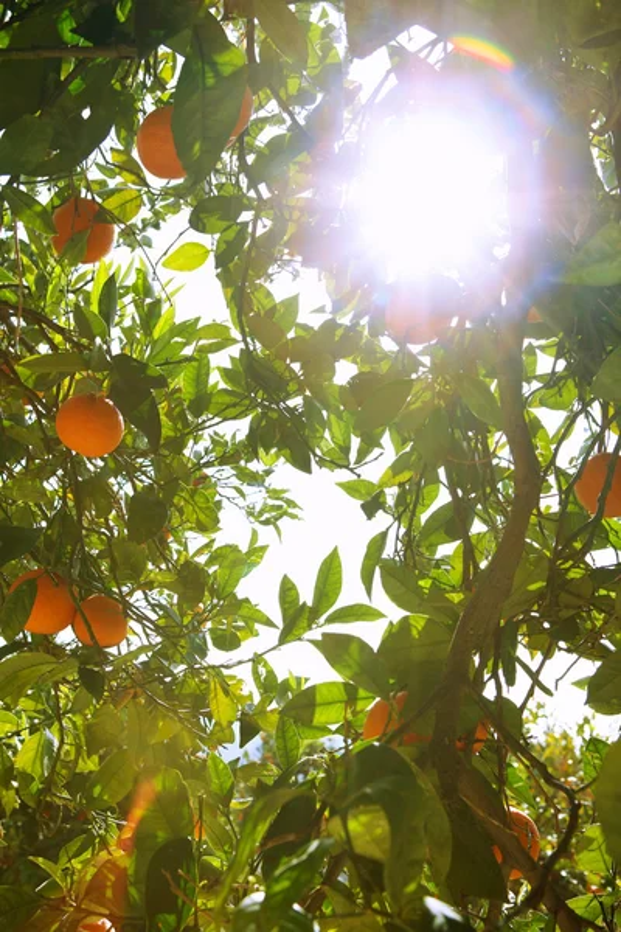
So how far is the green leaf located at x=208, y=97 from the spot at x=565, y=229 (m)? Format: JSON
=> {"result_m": 0.315}
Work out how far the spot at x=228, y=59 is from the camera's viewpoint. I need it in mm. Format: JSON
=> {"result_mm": 865}
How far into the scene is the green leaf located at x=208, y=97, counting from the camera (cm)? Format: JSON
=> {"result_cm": 86.7}
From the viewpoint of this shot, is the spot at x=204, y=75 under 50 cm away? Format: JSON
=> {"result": false}
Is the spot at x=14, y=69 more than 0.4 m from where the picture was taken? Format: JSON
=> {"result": true}
